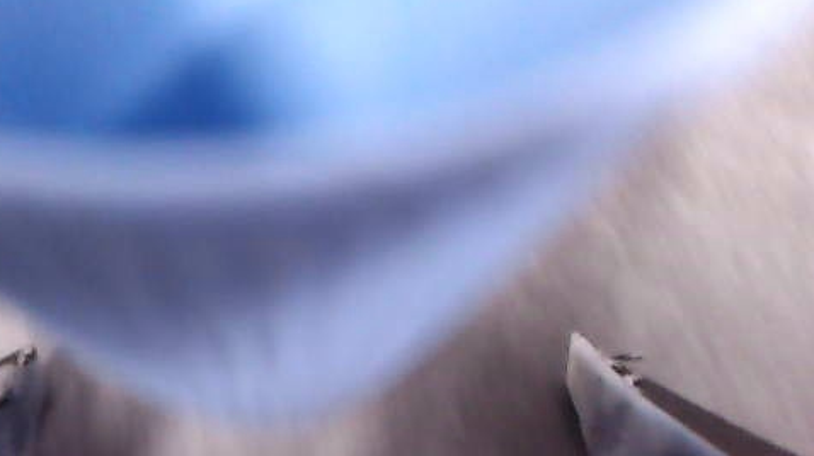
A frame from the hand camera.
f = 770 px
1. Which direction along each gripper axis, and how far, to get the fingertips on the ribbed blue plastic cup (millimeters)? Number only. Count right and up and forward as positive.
-14, +42, +31
